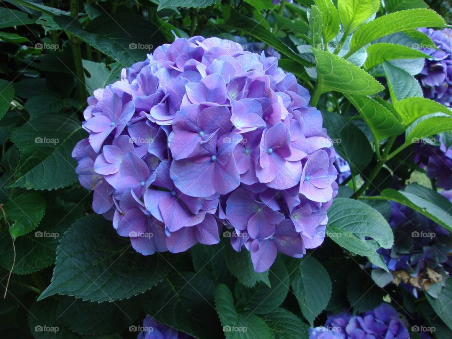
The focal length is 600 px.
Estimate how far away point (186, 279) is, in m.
0.46
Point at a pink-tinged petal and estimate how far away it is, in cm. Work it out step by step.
Pixel: (193, 177)
Opposite edges: (170, 168), (214, 188)
Size in the image = √((214 − 170)² + (188 − 168)²) = 48 px
True size ≈ 2.8 cm
Distance = focal length × true size / size in the image = 600 × 2.8 / 48 = 35.0 cm
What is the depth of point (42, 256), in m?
0.44
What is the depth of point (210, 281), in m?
0.46
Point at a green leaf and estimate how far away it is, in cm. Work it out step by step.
Pixel: (101, 264)
Opposite edges: (57, 259), (166, 273)
Size in the image = √((166 − 57)² + (273 − 259)²) = 110 px
True size ≈ 7.0 cm
Distance = focal length × true size / size in the image = 600 × 7.0 / 110 = 38.2 cm
